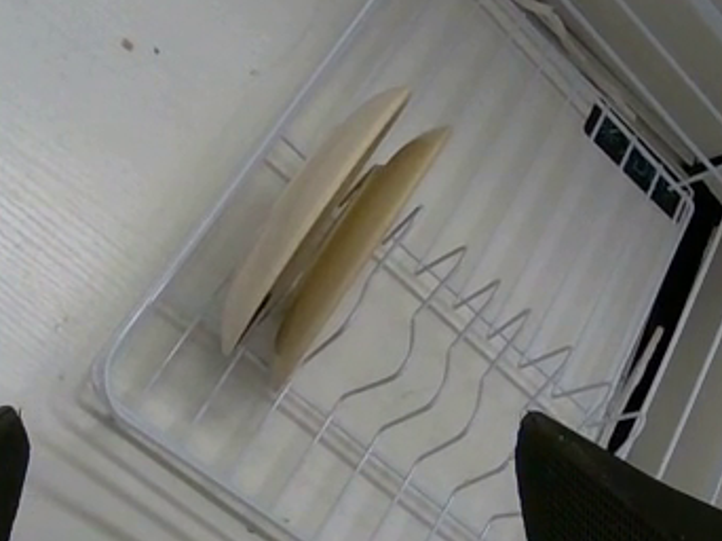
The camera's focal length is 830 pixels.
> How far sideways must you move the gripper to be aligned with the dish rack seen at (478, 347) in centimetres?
right 11
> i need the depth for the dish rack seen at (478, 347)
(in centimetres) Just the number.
53
